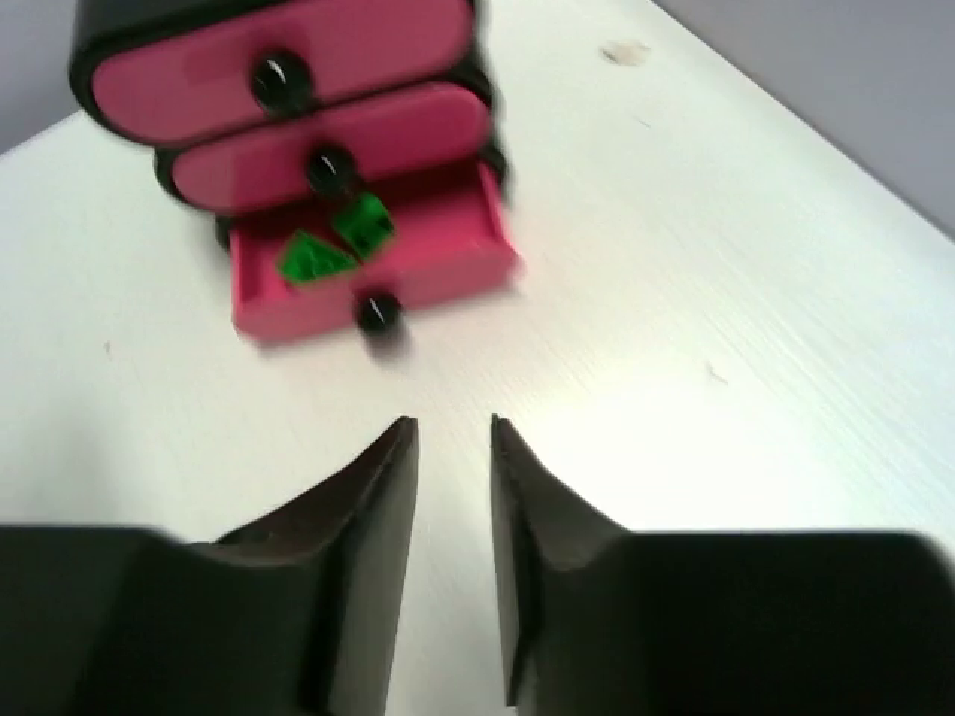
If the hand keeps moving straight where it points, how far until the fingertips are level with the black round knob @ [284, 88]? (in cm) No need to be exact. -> 18 cm
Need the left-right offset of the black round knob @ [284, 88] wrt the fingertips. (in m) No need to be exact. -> Left by 0.08 m
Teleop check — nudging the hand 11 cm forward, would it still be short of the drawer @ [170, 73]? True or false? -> True
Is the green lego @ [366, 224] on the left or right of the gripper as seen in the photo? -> Left
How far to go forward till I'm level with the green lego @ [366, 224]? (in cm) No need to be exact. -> 21 cm
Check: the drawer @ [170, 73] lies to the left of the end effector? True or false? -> True
